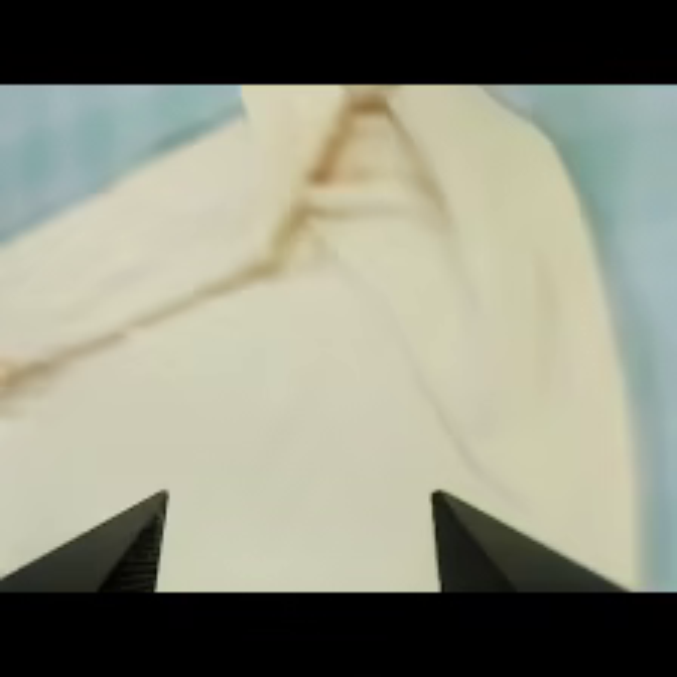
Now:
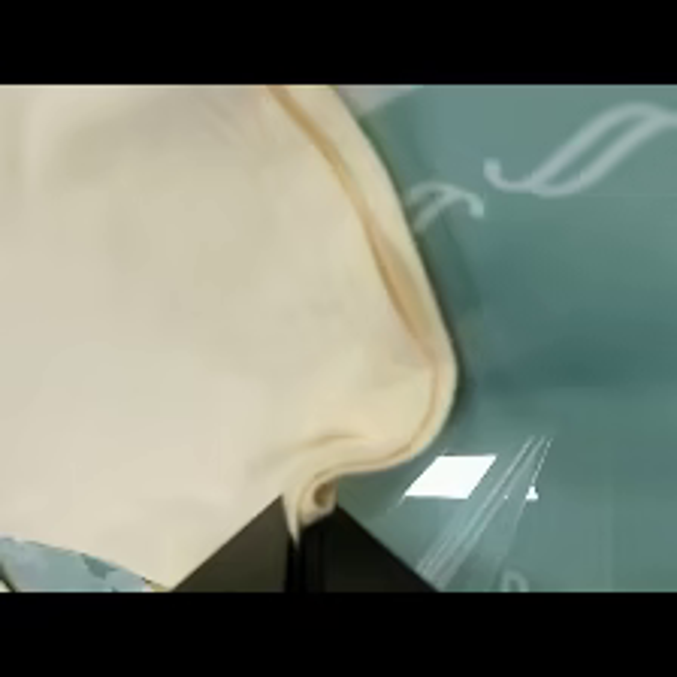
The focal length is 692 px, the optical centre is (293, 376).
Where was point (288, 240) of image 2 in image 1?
out of view
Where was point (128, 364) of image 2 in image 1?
out of view
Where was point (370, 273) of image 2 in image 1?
out of view
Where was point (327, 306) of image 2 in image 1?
out of view
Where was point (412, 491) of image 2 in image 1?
out of view
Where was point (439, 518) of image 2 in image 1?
out of view
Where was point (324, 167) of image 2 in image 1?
out of view
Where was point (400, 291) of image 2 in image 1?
out of view
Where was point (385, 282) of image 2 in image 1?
out of view
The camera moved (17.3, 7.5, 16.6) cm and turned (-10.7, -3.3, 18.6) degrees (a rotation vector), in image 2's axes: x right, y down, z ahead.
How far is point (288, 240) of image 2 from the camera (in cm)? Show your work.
Match in image 1: out of view, so can't triangulate
Depth ~ 16.9 cm
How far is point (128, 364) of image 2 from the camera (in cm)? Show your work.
Match in image 1: out of view, so can't triangulate
Depth ~ 22.4 cm
